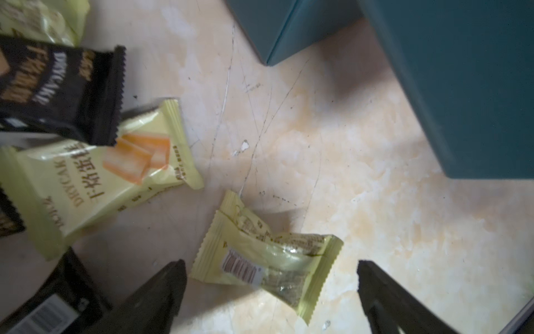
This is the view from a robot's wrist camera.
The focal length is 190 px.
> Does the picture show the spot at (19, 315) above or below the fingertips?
below
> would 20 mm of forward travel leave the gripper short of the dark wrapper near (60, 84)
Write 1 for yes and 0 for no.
1
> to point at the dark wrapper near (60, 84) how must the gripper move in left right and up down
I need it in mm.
97 mm to the left, 80 mm up
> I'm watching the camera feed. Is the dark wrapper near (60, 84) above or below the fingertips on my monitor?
above
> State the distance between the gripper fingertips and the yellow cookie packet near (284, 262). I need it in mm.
15 mm
